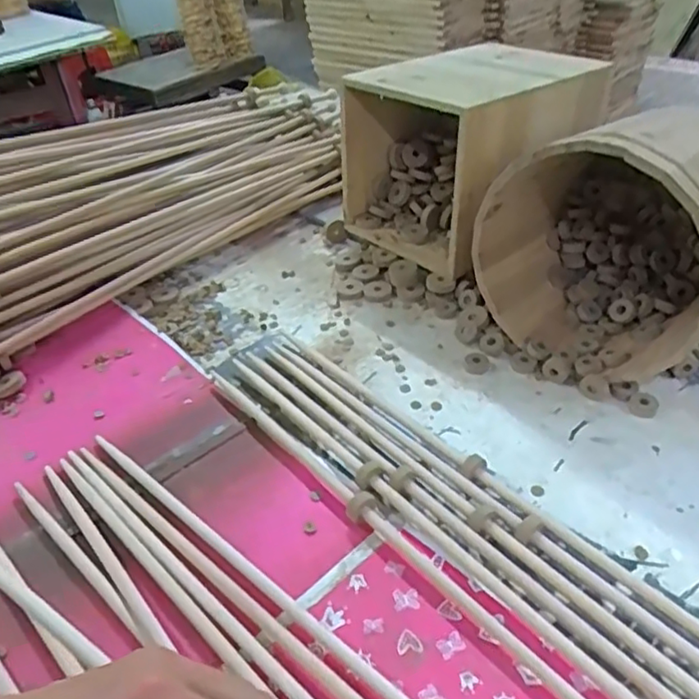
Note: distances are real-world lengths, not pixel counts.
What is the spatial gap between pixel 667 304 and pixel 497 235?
187 mm

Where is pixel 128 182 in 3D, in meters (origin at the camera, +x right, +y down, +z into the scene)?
(-0.295, -0.222, 0.827)

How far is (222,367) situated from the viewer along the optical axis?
67.9 cm

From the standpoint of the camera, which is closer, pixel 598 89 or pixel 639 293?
pixel 639 293

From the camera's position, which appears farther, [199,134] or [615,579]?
[199,134]

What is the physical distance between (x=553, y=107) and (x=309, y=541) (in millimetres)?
529

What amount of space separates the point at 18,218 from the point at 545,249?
2.037 feet

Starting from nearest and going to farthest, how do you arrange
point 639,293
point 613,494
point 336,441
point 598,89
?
point 613,494, point 336,441, point 639,293, point 598,89

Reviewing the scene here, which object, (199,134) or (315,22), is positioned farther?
(315,22)

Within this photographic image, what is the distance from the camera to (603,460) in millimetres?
538

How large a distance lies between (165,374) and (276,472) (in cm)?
19.3

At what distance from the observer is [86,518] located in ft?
1.74

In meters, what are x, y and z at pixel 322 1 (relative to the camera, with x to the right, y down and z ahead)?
(-0.054, -0.687, 1.224)

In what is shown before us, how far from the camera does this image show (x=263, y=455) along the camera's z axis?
581 millimetres

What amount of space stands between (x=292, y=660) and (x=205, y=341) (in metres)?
0.39

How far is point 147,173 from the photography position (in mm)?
848

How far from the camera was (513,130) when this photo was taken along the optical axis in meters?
0.67

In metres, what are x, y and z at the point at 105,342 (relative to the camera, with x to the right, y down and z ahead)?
(-0.287, -0.008, 0.729)

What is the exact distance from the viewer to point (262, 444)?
591 mm

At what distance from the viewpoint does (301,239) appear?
0.89 meters

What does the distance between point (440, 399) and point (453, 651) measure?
0.811ft

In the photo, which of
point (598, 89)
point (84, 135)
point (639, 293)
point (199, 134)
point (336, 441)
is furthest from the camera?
point (199, 134)

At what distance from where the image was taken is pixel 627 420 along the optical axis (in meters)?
0.57
